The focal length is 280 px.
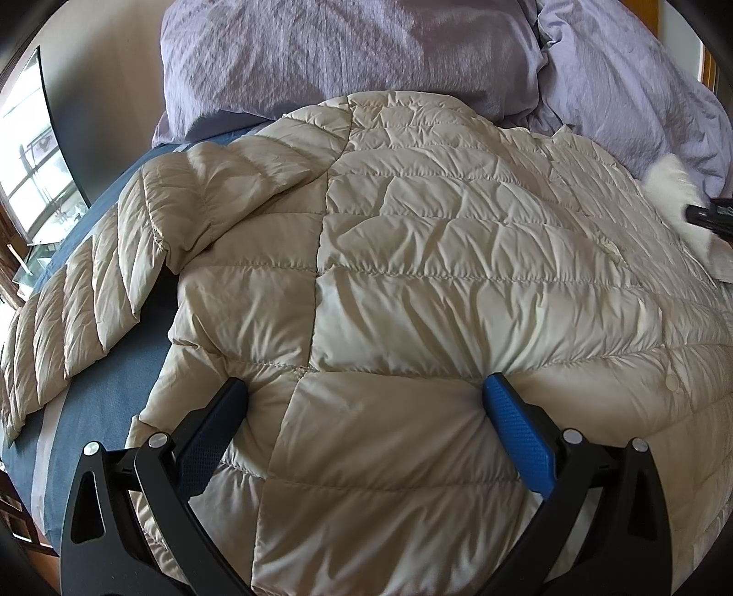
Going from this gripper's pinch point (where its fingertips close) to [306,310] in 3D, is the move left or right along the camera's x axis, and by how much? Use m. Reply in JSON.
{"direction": "left", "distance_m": 0.024}

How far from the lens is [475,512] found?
67 millimetres

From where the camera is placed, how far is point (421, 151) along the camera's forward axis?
0.181 meters

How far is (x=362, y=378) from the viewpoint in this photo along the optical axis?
0.097m

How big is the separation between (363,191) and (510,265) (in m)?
0.095

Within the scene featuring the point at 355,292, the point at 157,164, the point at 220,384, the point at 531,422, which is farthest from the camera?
the point at 157,164

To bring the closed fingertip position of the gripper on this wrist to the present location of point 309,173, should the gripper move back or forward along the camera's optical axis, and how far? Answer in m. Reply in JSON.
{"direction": "forward", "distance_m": 0.043}

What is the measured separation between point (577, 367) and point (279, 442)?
4.78 inches

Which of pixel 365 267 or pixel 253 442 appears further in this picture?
pixel 365 267

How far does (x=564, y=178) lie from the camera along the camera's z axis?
0.195 metres

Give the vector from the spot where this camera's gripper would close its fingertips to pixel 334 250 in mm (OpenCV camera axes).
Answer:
(-15, -58, 2)

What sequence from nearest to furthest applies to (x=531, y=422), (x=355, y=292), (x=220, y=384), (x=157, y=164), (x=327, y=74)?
(x=531, y=422)
(x=220, y=384)
(x=355, y=292)
(x=157, y=164)
(x=327, y=74)

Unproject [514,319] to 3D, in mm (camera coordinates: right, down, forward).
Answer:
(63, 9, 109)

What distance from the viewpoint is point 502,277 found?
0.400 feet

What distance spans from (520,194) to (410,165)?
2.94 inches

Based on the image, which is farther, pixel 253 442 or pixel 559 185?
pixel 559 185

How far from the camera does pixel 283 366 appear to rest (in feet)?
0.336

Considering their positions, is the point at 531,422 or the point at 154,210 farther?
the point at 154,210

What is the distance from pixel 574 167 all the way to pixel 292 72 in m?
0.360

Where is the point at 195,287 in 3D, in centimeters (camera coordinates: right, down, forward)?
(-7.9, -0.6, 11.5)

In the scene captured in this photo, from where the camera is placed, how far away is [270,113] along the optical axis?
299 mm

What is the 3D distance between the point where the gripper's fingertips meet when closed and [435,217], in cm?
8.8

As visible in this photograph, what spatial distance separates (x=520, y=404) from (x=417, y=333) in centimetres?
4.7

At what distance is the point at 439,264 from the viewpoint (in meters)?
0.127

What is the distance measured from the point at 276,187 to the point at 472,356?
0.143 meters

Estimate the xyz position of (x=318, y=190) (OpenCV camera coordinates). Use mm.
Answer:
(-30, -68, 167)

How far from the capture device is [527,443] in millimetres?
66
